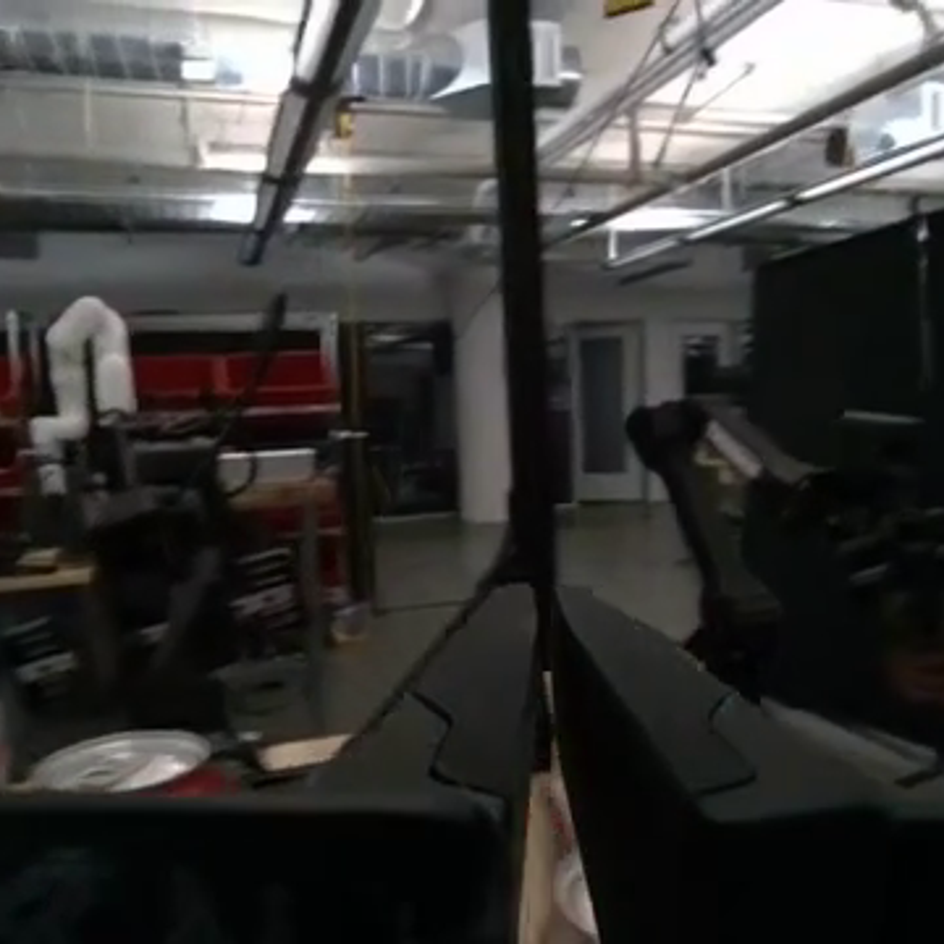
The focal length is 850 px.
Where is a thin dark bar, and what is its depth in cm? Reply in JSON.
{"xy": [523, 371], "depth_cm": 86.2}
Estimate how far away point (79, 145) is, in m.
4.109
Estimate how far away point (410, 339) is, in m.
5.267
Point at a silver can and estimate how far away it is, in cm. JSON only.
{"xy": [137, 761], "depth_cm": 28.1}
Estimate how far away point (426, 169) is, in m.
4.776
